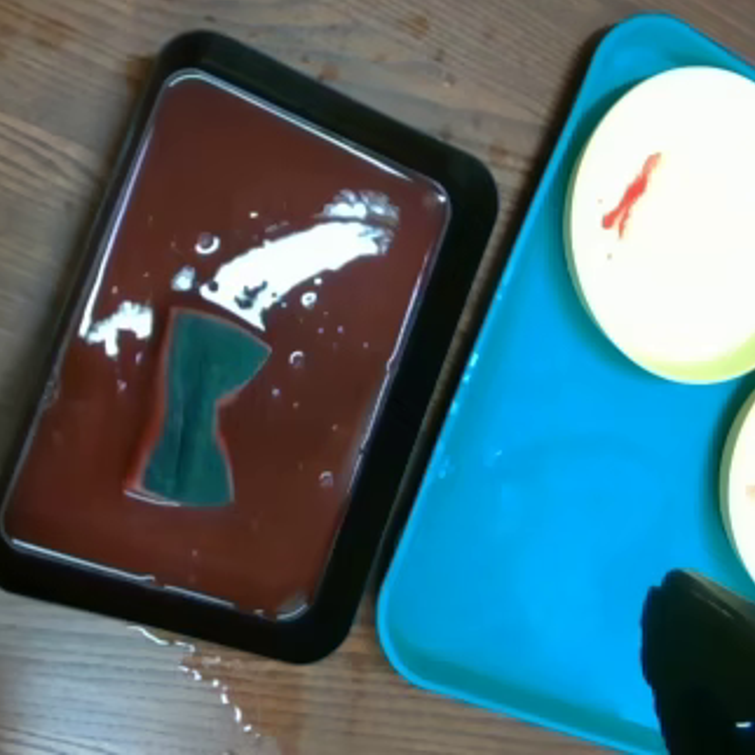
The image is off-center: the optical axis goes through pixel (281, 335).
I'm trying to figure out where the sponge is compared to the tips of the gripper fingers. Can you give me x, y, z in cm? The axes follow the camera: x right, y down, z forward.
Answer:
(-3.1, -2.3, 29.6)
